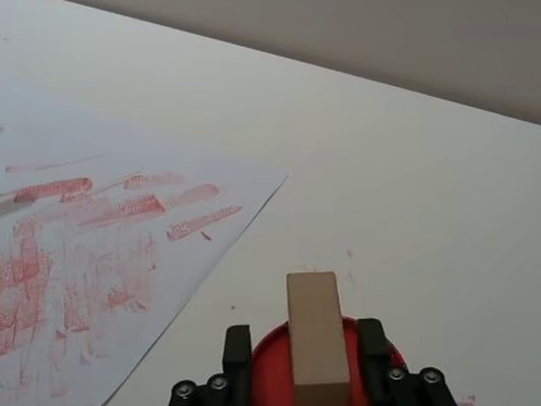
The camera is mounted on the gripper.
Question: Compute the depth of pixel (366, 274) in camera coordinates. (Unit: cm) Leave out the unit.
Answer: 23.0

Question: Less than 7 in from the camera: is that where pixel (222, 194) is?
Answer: Nope.

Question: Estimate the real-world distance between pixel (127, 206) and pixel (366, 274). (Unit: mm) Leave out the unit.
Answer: 130

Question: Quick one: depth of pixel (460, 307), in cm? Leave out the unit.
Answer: 21.4

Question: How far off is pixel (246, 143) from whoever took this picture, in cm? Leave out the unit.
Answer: 30.6

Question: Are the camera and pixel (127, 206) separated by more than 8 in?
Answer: Yep.

